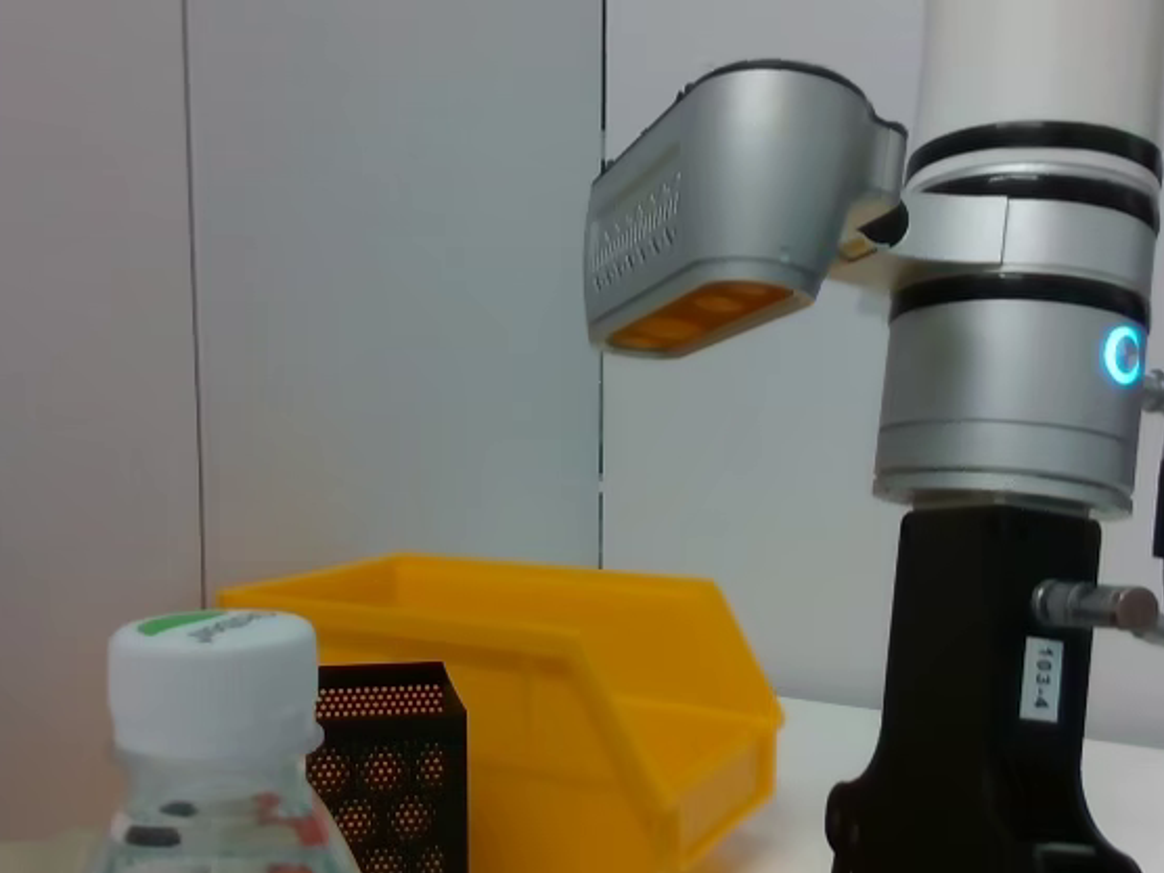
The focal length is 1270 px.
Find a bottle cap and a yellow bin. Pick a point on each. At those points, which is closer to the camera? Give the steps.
Bottle cap: at (208, 685), depth ~ 18.6 cm
Yellow bin: at (566, 744), depth ~ 48.7 cm
Depths: 18.6 < 48.7
Closer: bottle cap
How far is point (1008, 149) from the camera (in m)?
0.283
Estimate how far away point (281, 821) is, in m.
0.197
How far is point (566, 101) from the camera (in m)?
0.858
